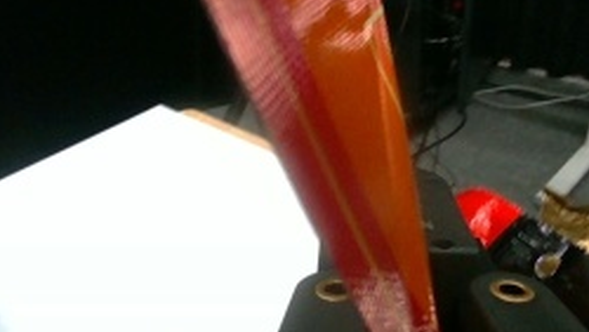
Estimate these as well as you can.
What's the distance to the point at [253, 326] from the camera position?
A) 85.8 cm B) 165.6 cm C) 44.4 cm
C

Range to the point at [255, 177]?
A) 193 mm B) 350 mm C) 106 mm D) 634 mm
D

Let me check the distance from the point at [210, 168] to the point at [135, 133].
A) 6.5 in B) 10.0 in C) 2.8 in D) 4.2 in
A

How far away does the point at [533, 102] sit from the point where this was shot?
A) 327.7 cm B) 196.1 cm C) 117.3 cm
B

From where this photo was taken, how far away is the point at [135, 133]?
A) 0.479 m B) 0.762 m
B

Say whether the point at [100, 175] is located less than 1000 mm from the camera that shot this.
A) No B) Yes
B

